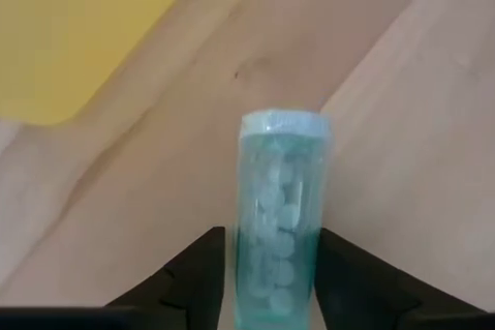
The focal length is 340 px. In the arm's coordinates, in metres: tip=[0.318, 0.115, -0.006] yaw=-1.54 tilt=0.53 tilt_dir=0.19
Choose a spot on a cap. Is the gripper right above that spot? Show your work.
Cap: at (285, 123)
Where the gripper would land: (267, 247)
Offset right in the picture ≈ 0.006 m
Offset up in the picture ≈ 0.036 m
Picture right, in the arm's axes = (cos(yaw), sin(yaw)) = (cos(-1.54), sin(-1.54)) = (0.031, -1.000)
Picture up, in the arm's axes = (-sin(yaw), cos(yaw)) = (1.000, 0.031)
Move = offset right × picture right + offset up × picture up = 0.006 × (0.031, -1.000) + 0.036 × (1.000, 0.031) = (0.036, -0.005) m
Target = tip + move = (0.318, 0.115) + (0.036, -0.005) = (0.354, 0.110) m
Distance to move = √(0.036² + (-0.005)²) = 0.036 m
Lined up (within 0.02 m)? 0.036 ≥ 0.02, so no
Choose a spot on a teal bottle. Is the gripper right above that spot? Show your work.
Teal bottle: at (279, 248)
Where the gripper would land: (267, 247)
Offset right in the picture ≈ 0.004 m
Offset up in the picture ≈ 0.000 m
Picture right, in the arm's axes = (cos(yaw), sin(yaw)) = (cos(-1.54), sin(-1.54)) = (0.031, -1.000)
Picture up, in the arm's axes = (-sin(yaw), cos(yaw)) = (1.000, 0.031)
Move = offset right × picture right + offset up × picture up = 0.004 × (0.031, -1.000) + 0.000 × (1.000, 0.031) = (0.000, -0.004) m
Target = tip + move = (0.318, 0.115) + (0.000, -0.004) = (0.318, 0.111) m
Distance to move = √(0.000² + (-0.004)²) = 0.004 m
Lined up (within 0.02 m)? 0.004 < 0.02, so yes
